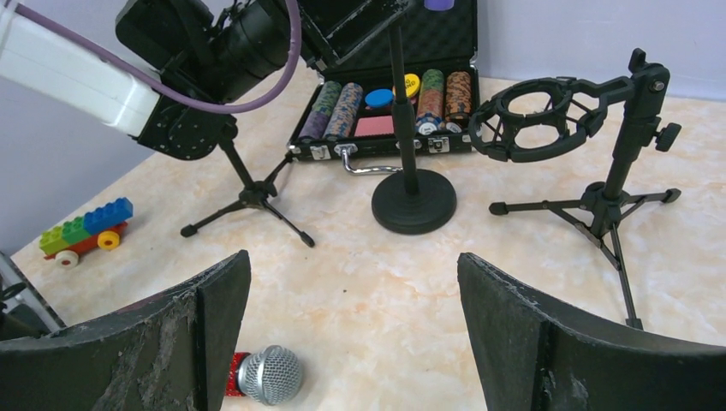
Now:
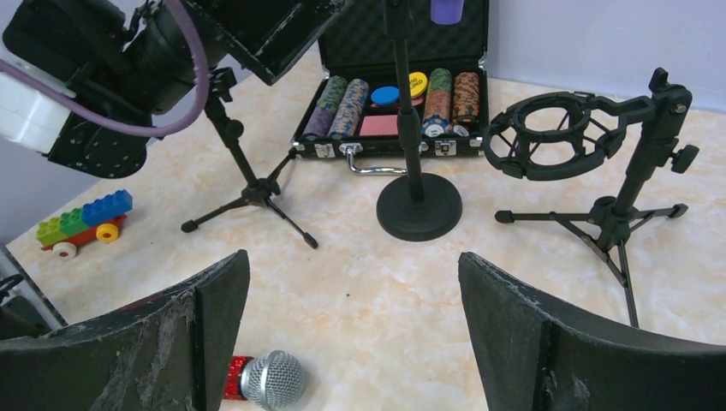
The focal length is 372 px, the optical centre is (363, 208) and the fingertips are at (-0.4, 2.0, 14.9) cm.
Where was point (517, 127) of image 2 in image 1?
[500, 112]
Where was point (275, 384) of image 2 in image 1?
[271, 377]
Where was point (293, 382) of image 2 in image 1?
[290, 375]
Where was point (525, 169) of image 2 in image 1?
[509, 152]
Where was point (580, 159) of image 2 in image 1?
[563, 140]
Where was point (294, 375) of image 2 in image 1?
[291, 368]
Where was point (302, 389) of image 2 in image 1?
[300, 383]
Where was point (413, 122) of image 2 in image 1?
[408, 112]
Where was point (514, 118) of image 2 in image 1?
[497, 104]
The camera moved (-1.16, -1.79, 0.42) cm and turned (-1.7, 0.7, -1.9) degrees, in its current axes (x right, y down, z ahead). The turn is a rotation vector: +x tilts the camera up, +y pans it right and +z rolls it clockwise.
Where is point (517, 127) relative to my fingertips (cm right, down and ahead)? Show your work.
Same point in image 1: (500, 112)
Lens distortion: small
Corrected for the turn = (500, 112) rotated by (1.7, -0.7, 1.9) degrees = (499, 105)
Disparity in y = 105 - 127 = -22 px
Pixels from centre = 105 - 208 = -103 px
Depth = (focal length × move down - pixels from centre × move ahead) / disparity = (372 × (-1.79) - (-103) × 0.42) / (-22) = (-665.88 - (-43.26)) / (-22) = -622.62 / (-22) = 28.3 cm
Right of the camera = (x - centre x) × depth / focal length = (517 - 363) × 28.3 / 372 = 11.7 cm
Down from the camera = (y - centre y) × depth / focal length = (127 - 208) × 28.3 / 372 = -6.2 cm
From the fingertips = (right, down, depth) - fingertips = (11.7, -6.2, 28.3) - (-0.4, 2.0, 14.9) = (12.1, -8.2, 13.4) cm
Would closing now pinch that exact spot? no
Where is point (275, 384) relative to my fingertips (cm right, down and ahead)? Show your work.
Same point in image 1: (271, 377)
Lens distortion: small
Corrected for the turn = (271, 377) rotated by (1.7, -0.7, 1.9) degrees = (262, 361)
Disparity in y = 361 - 384 = -23 px
Pixels from centre = 361 - 208 = 153 px
Depth = (focal length × move down - pixels from centre × move ahead) / disparity = (372 × (-1.79) - 153 × 0.42) / (-23) = (-665.88 - 64.26) / (-23) = -730.14 / (-23) = 31.7 cm
Right of the camera = (x - centre x) × depth / focal length = (275 - 363) × 31.7 / 372 = -7.5 cm
Down from the camera = (y - centre y) × depth / focal length = (384 - 208) × 31.7 / 372 = 15.0 cm
From the fingertips = (right, down, depth) - fingertips = (-7.5, 15.0, 31.7) - (-0.4, 2.0, 14.9) = (-7.1, 13.0, 16.8) cm
Would closing now pinch that exact spot? no
